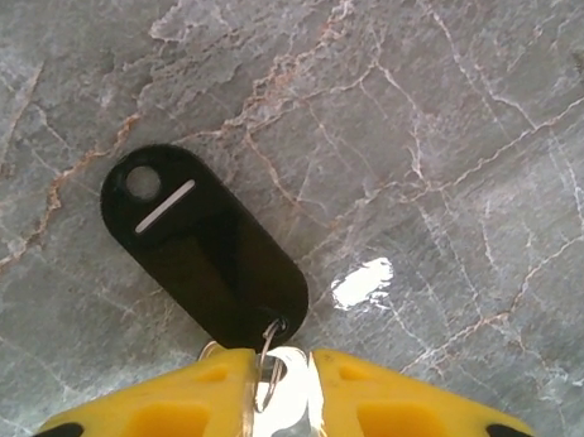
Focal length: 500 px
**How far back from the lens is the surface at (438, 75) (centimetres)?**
9.9

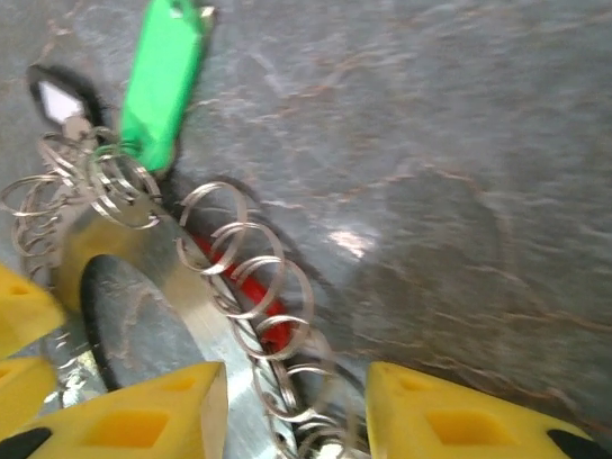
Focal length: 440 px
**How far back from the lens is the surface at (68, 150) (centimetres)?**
14.2

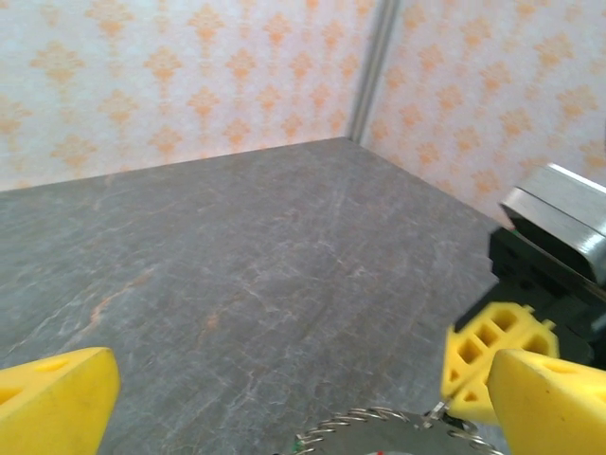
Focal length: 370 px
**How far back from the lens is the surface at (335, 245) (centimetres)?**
53.8

